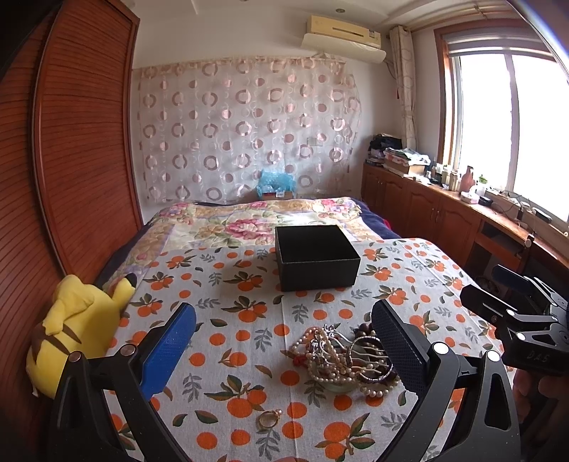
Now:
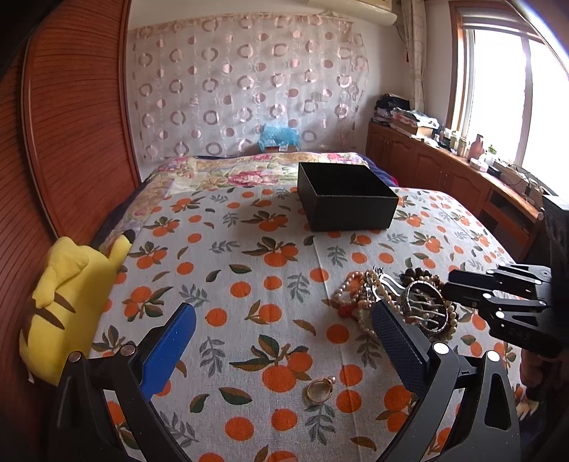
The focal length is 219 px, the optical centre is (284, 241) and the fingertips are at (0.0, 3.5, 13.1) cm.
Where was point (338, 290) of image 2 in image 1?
[295, 343]
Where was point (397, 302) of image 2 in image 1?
[343, 355]
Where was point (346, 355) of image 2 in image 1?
[294, 395]
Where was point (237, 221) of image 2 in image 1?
[220, 281]
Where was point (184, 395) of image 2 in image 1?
[169, 413]
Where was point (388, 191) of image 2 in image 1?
[352, 252]
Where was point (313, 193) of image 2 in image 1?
[281, 261]
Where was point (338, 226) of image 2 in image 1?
[305, 286]
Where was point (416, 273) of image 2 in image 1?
[368, 327]
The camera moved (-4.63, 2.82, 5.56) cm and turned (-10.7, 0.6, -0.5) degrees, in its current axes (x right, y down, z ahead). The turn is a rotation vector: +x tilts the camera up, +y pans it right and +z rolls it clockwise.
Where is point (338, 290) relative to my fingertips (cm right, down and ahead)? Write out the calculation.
Same point in image 1: (295, 343)
Lens distortion: small
With the camera's turn undone = (295, 343) rotated by (10.7, -0.6, 0.5) degrees = (291, 297)
Shift in x = 291 - 338 = -47 px
Pixels from centre = 291 - 284 = 7 px
Depth = (focal length * move right - pixels from centre * move ahead) / shift = (219 * (-4.63) - 7 * 5.56) / (-47) = (-1013.97 - 38.92) / (-47) = -1052.89 / (-47) = 22.4 cm
Right of the camera ≈ 5.7 cm
Down from the camera ≈ 5.2 cm
Offset = (right, down, depth) - fingertips = (5.7, 5.2, 22.4) - (0.0, 3.5, 13.1) = (5.7, 1.7, 9.3) cm
Between the fingers? no
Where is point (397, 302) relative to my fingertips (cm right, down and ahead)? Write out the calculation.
Same point in image 1: (343, 355)
Lens distortion: too large to triangulate
Estimated depth ≈ 19.1 cm
Right of the camera ≈ 11.3 cm
Down from the camera ≈ 6.1 cm
Offset = (right, down, depth) - fingertips = (11.3, 6.1, 19.1) - (0.0, 3.5, 13.1) = (11.3, 2.6, 6.0) cm
Between the fingers? no
